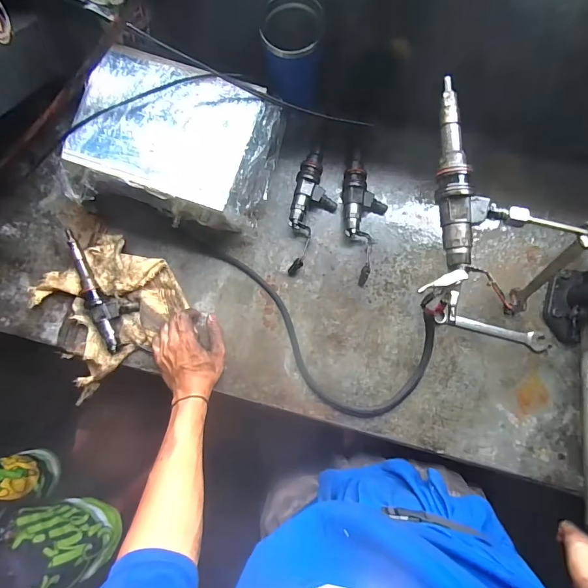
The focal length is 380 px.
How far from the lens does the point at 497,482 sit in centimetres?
128.5

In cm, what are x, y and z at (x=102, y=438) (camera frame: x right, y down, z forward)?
(-85.0, 64.1, 167.2)

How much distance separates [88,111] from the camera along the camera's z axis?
1.744ft

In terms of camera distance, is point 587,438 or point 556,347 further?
point 556,347

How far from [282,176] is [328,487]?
19.30 inches

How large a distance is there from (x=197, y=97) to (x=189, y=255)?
0.785 feet

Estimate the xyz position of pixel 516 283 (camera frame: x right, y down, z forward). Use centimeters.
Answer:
(35.7, -1.6, 60.3)

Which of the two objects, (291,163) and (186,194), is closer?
(186,194)

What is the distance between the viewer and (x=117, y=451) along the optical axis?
1731 millimetres

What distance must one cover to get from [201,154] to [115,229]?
207 millimetres

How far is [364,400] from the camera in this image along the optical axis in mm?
593

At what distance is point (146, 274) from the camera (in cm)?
61.3

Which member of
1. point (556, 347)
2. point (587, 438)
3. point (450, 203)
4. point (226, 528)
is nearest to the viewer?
point (450, 203)

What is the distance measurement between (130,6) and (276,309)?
42.5 centimetres

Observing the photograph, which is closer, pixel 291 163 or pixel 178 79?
pixel 178 79

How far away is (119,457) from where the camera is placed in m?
1.744

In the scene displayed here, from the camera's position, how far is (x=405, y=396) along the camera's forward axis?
1.932 feet

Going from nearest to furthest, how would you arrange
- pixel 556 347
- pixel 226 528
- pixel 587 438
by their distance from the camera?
pixel 587 438
pixel 556 347
pixel 226 528

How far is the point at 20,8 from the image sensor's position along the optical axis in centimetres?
46.3

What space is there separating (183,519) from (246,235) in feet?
1.311

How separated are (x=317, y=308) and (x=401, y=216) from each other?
0.674 feet

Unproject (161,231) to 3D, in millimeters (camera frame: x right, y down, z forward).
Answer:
(-219, -103, 623)

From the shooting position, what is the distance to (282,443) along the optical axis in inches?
33.56
